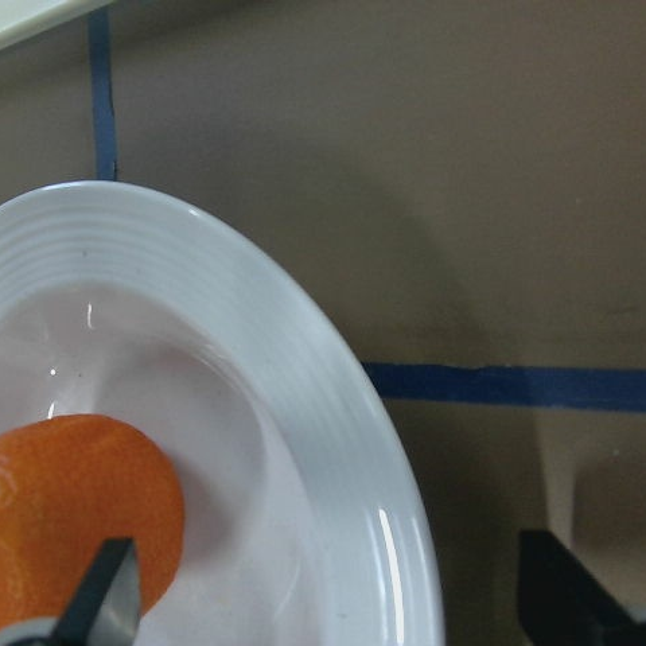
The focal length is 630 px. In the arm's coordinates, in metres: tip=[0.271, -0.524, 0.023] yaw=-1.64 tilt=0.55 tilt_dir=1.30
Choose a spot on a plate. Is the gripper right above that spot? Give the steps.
Plate: at (93, 296)
Where the gripper would land: (323, 548)
Offset right in the picture ~ -0.076 m
Offset up in the picture ~ 0.067 m
Picture right, in the arm's axes = (cos(yaw), sin(yaw)) = (cos(-1.64), sin(-1.64)) = (-0.069, -0.998)
Picture up, in the arm's axes = (-sin(yaw), cos(yaw)) = (0.998, -0.069)
Move = offset right * picture right + offset up * picture up = -0.076 * (-0.069, -0.998) + 0.067 * (0.998, -0.069) = (0.072, 0.071) m
Goal = tip + move = (0.271, -0.524) + (0.072, 0.071) = (0.343, -0.453) m
Distance to move = sqrt(0.072**2 + 0.071**2) = 0.101 m
Lined up (within 0.02 m)? 0.101 >= 0.02, so no
